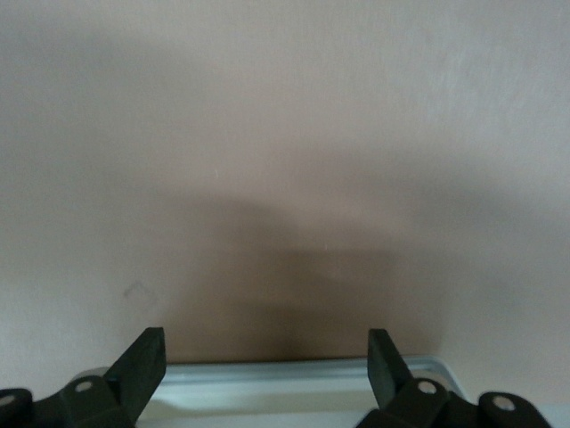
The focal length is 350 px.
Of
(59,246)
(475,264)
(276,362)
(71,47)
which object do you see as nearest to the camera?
(71,47)

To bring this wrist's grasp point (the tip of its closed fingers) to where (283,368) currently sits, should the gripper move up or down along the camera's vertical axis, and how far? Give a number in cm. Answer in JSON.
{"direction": "down", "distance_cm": 6.9}

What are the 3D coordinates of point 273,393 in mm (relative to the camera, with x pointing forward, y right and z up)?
(285, -12, -146)

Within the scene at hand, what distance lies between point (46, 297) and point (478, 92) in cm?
34.3

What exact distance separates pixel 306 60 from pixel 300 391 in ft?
0.83

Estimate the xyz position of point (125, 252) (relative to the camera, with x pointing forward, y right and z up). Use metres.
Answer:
(0.254, -0.120, -0.026)

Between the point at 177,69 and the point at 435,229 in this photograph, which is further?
the point at 435,229

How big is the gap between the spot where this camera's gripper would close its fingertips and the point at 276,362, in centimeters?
15.8

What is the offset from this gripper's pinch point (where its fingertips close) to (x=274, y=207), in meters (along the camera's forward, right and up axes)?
(0.079, 0.001, 0.070)

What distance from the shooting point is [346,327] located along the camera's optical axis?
0.964 feet

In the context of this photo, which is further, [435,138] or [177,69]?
[435,138]

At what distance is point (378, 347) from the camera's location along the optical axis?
5.14 inches

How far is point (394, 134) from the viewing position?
0.23 metres

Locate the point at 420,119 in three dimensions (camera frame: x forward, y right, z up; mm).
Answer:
(221, 86, 64)

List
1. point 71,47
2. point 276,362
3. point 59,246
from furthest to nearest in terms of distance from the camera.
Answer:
1. point 276,362
2. point 59,246
3. point 71,47

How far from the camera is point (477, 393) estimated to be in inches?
13.21

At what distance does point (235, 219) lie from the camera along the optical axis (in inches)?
9.68

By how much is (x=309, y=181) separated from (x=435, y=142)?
0.288 ft

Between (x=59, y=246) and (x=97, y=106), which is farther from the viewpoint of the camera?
(x=59, y=246)

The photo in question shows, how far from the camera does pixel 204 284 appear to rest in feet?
0.88

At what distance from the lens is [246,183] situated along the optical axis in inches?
9.25

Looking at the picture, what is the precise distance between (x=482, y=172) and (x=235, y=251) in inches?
7.24

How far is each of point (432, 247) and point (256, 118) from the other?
16.2 centimetres

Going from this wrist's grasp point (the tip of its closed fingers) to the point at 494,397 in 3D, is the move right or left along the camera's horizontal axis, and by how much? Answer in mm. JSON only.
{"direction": "right", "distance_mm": 70}

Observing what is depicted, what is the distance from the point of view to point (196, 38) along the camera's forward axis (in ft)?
0.65

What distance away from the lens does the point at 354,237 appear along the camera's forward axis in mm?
257

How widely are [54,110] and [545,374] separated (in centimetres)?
46.0
